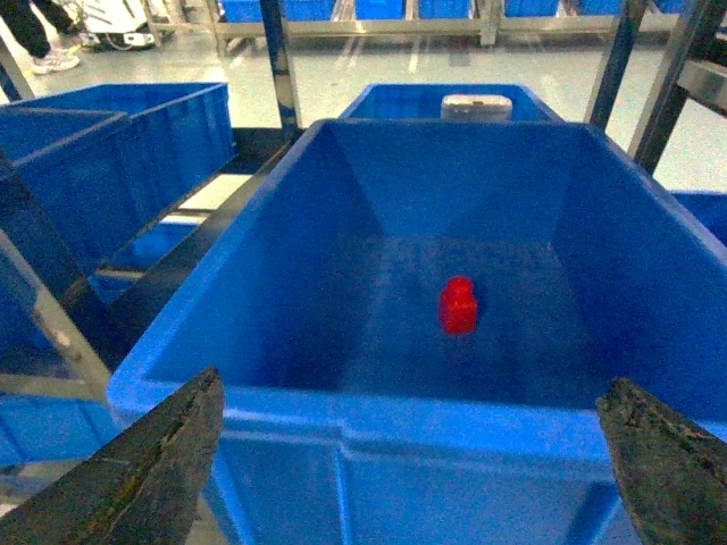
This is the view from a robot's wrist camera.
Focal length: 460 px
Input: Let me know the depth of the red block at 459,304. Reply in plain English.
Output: The image puts the red block at 459,304 at a depth of 47.2 centimetres.
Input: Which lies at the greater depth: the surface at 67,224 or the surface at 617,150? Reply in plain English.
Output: Given the surface at 67,224 and the surface at 617,150, the farther one from the lens is the surface at 67,224.
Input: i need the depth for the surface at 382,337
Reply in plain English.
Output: From where the picture was taken, the surface at 382,337 is about 49.3 centimetres away.
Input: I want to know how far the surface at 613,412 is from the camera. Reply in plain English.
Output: The surface at 613,412 lies at roughly 9.5 centimetres from the camera.
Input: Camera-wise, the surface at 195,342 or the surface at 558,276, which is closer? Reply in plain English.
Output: When the surface at 195,342 and the surface at 558,276 are compared by distance to the camera, the closer is the surface at 195,342.
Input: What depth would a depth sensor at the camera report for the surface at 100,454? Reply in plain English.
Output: The distance from the camera to the surface at 100,454 is 7.1 centimetres.
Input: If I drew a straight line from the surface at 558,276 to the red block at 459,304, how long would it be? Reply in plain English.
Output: The direct distance between the surface at 558,276 and the red block at 459,304 works out to 19.1 centimetres.
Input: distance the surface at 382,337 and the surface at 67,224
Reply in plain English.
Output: The Euclidean distance from the surface at 382,337 to the surface at 67,224 measures 41.4 centimetres.
